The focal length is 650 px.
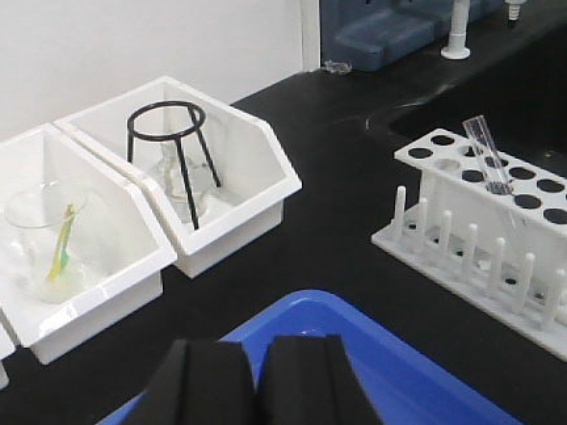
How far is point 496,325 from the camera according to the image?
0.587 metres

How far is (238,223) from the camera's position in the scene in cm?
63.3

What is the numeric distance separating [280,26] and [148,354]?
0.571 metres

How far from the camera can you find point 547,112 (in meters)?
1.168

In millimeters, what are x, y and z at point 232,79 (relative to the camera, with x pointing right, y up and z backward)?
(-73, 194, -942)

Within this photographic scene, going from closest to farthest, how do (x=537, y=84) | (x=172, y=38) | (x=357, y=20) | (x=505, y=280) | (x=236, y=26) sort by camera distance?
(x=505, y=280) < (x=172, y=38) < (x=236, y=26) < (x=357, y=20) < (x=537, y=84)

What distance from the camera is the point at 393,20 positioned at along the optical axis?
1.039 m

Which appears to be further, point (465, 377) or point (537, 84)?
point (537, 84)

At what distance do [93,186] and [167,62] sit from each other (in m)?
0.283

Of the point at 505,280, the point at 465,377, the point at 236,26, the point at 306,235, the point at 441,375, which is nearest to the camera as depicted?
the point at 441,375

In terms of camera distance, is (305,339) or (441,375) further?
(441,375)

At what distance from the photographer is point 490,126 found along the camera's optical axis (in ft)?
3.496

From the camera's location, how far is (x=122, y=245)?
625mm

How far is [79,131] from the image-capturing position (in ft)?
2.264

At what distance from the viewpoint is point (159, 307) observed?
62.4 cm

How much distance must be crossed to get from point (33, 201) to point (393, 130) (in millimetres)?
474

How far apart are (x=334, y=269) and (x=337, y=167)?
18.9 cm

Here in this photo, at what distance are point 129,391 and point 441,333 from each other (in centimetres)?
27.8

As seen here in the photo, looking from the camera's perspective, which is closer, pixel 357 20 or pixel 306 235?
pixel 306 235

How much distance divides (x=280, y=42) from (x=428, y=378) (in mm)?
620

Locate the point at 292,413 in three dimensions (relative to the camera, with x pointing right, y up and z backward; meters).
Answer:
(0.001, -0.030, -0.097)

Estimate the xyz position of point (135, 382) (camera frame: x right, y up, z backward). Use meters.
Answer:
(-0.127, -0.147, -0.552)

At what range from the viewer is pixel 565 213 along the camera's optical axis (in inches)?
22.00
